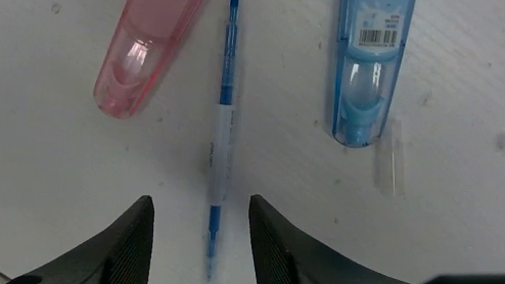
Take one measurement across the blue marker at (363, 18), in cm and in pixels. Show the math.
Actual size: about 2.5 cm
Edges: (338, 14), (408, 27)
Size in the image = sqrt((408 - 338)^2 + (27 - 14)^2) = 71 px
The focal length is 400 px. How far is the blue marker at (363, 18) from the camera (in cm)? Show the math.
Distance = focal length * actual size / size in the image = 400 * 2.5 / 71 = 14.1 cm
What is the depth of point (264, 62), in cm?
16.8
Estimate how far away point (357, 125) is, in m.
0.16
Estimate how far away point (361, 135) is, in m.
0.16
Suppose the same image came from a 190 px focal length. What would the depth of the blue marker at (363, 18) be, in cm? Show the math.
Distance = focal length * actual size / size in the image = 190 * 2.5 / 71 = 6.7 cm
